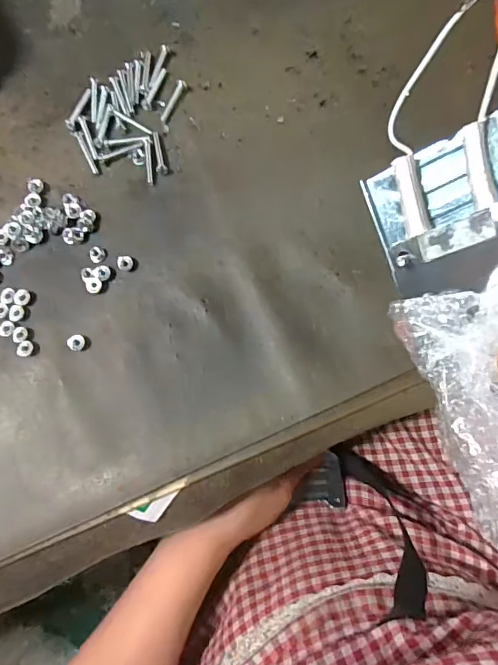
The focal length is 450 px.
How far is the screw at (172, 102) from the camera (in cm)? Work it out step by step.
Edge pixels: (184, 81), (162, 124)
True span ≈ 3.0 cm
Span in the image = sqrt((184 - 162)^2 + (124 - 81)^2) = 48 px
Distance from the camera = focal length * true span / span in the image = 450 * 3.0 / 48 = 28.1 cm
